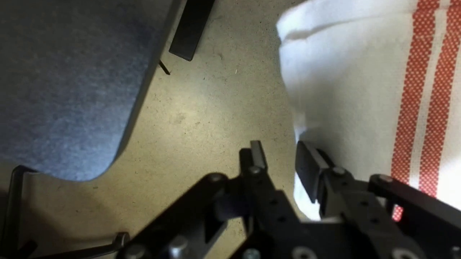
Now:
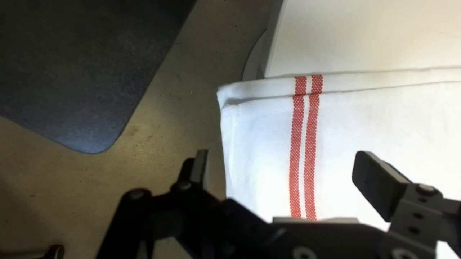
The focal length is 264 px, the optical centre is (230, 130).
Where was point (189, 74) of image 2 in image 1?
[232, 51]
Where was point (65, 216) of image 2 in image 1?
[126, 205]
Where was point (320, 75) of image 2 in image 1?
out of view
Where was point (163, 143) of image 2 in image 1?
[211, 129]
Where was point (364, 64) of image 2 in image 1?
out of view
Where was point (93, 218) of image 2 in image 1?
[152, 207]
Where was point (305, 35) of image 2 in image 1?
out of view
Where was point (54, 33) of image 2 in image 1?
out of view
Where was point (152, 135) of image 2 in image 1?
[199, 121]
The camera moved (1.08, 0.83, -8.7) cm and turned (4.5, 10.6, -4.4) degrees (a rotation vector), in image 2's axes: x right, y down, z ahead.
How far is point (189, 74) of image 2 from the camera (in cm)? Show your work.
In image 1: (232, 51)
Lens distortion: small
Without the rotation = (232, 51) rotated by (-4.5, -10.6, 4.4) degrees = (188, 71)
Parallax in y = 71 - 74 = -3 px, too small to triangulate
Depth ≈ 94.9 cm
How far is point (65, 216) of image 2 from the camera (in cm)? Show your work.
In image 1: (126, 205)
Lens distortion: small
Without the rotation = (126, 205) rotated by (-4.5, -10.6, 4.4) degrees = (53, 226)
Parallax in x = 53 - 65 = -12 px
Pixels from centre = 53 - 230 = -177 px
Depth = (focal length · move right - pixels from centre · move ahead) / parallax = (264 · 1.08 - (-177) · (-8.7)) / (-12) = (285.12 - 1539.9) / (-12) = -1254.78 / (-12) = 104.6 cm
